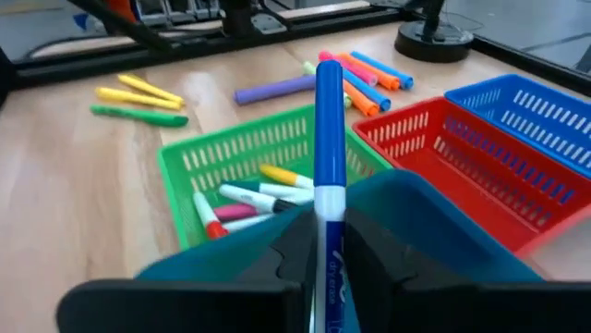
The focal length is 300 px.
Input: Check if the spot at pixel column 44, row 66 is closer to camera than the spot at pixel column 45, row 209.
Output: nope
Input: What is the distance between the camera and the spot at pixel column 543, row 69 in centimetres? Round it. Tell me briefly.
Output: The depth is 44 cm.
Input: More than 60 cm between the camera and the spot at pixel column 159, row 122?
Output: nope
